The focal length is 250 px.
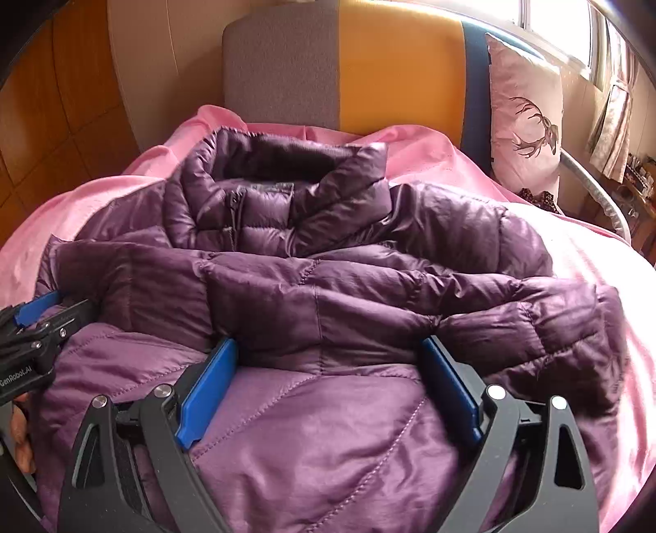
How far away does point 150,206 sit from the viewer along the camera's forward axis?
0.16m

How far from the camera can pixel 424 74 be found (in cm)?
52.9

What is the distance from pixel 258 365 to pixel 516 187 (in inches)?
32.22

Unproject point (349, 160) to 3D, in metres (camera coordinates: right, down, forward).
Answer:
(0.015, -0.071, 0.147)

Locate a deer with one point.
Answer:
(549,135)

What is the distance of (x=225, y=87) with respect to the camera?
0.60m

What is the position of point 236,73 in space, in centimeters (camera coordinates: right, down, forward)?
(-28.6, -63.4, 57.5)

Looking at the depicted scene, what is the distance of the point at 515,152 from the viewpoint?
52.1 centimetres

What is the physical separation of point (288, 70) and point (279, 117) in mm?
158

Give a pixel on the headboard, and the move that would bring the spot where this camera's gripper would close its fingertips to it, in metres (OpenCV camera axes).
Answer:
[369, 70], offset (0.124, -0.623, 0.418)

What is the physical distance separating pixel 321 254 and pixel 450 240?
72 mm

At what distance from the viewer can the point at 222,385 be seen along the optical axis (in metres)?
0.08

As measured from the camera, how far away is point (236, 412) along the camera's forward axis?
0.07m

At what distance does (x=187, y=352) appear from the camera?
94 mm

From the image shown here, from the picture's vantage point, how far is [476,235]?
0.12m

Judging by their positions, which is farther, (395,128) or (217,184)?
(395,128)

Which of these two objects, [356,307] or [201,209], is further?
[201,209]

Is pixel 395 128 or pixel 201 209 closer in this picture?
pixel 201 209

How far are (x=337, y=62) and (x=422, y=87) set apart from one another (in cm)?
25.9

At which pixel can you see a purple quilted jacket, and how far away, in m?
(328,287), 0.103 m
